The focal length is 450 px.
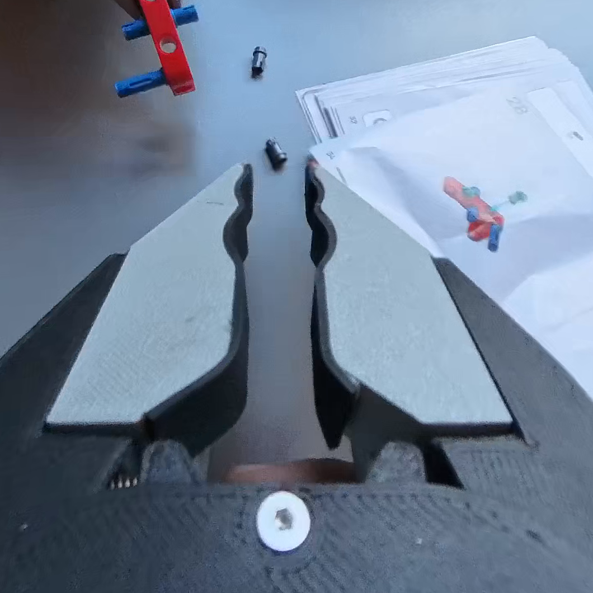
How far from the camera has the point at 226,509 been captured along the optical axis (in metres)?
0.056

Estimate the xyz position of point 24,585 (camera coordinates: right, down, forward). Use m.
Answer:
(-0.027, 0.027, 0.050)

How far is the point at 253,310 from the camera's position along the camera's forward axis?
15.9 cm

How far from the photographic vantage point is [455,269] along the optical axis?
0.094m

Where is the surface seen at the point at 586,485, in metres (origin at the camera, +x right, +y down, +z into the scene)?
(0.036, 0.022, 0.064)

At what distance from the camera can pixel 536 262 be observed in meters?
0.170

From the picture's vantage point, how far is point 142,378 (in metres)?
0.072

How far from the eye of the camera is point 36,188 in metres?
0.150

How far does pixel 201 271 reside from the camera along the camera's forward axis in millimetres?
91

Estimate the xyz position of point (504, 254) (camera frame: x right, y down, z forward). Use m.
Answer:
(0.076, -0.018, 0.168)

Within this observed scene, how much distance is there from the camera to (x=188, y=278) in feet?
0.293

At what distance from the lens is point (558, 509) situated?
0.062 metres
